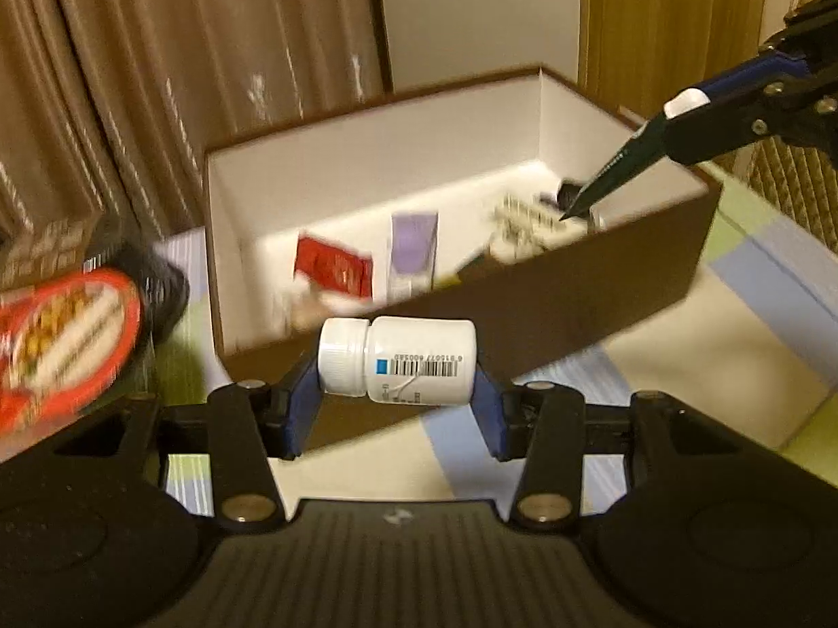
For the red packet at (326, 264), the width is 3.6 centimeters.
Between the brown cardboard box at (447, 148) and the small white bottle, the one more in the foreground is the small white bottle.
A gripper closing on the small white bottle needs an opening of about 2.6 centimeters.
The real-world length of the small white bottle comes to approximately 4.5 centimeters.
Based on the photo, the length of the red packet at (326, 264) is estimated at 6.7 centimeters.
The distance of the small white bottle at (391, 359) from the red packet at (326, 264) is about 28.0 centimeters.
